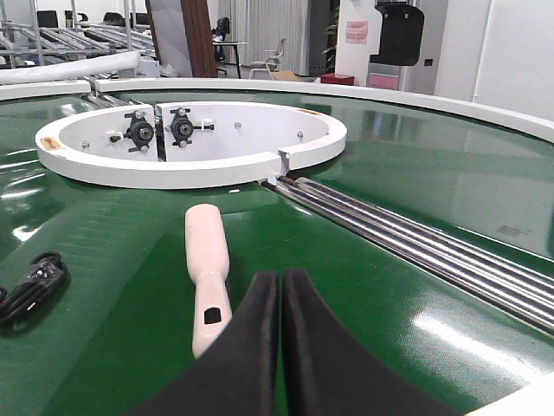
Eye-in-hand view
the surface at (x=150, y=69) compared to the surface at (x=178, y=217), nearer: The surface at (x=178, y=217).
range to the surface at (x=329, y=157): 825 mm.
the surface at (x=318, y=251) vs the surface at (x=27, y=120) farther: The surface at (x=27, y=120).
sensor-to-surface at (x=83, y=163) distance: 669 mm.
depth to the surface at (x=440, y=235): 558 mm.
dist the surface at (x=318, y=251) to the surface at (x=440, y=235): 169 mm.
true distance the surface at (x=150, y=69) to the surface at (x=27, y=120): 1016 mm.
